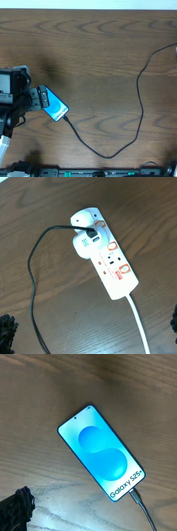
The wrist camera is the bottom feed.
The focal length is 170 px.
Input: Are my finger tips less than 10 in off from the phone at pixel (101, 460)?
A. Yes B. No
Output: A.
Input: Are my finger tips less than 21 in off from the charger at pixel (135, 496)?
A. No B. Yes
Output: B.
